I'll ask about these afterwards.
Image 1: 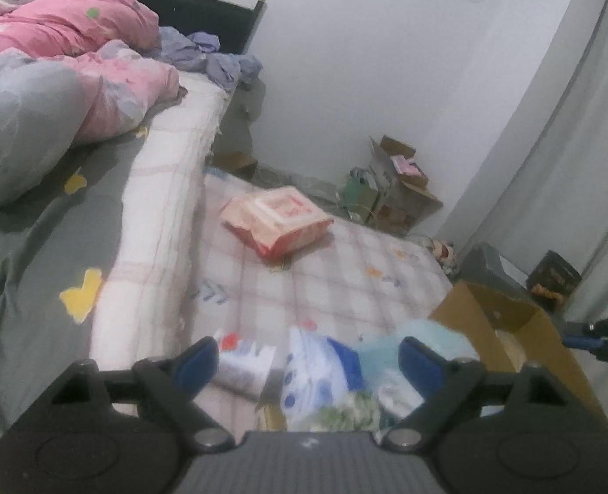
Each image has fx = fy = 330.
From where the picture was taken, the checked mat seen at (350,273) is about 21.9 inches away.
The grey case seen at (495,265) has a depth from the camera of 46.8 inches.
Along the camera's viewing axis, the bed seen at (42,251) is 10.4 inches out.
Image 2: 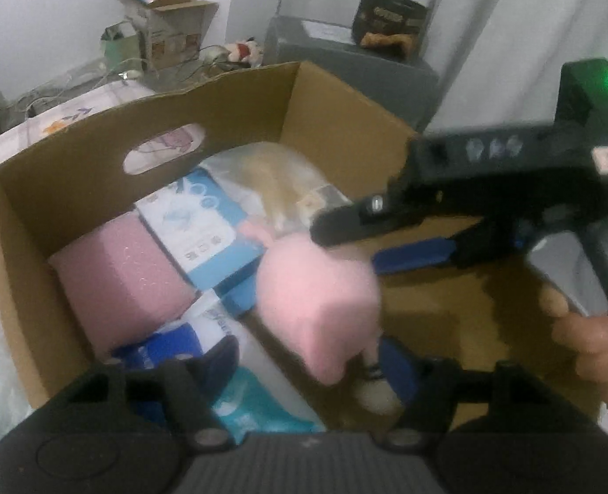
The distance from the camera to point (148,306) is 7.6 inches.
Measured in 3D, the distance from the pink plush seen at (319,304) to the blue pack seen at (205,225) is 4.9 inches.
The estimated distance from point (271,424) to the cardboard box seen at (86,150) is 8.2 inches.
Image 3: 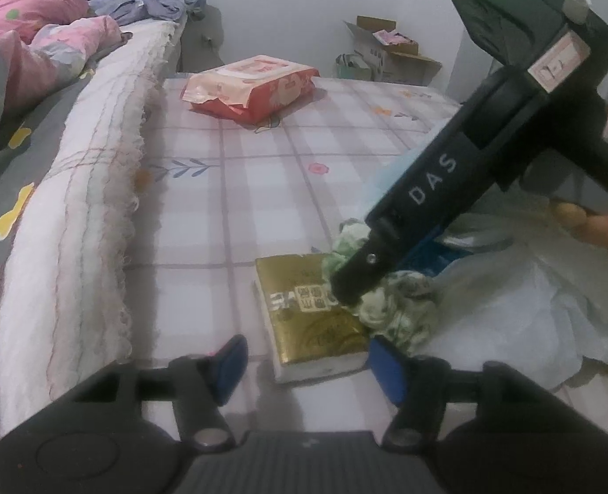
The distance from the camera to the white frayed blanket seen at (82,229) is 6.2 inches.
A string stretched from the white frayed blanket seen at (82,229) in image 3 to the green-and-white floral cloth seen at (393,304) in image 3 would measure 7.0 inches.
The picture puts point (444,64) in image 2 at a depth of 37.5 inches.
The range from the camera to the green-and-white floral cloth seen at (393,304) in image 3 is 6.3 inches.
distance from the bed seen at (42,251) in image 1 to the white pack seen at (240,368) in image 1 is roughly 9.6 inches
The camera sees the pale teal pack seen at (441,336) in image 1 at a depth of 13.2 inches.
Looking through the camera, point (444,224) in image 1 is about 68.1 inches away.
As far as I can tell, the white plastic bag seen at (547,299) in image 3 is 5.6 inches from the camera.
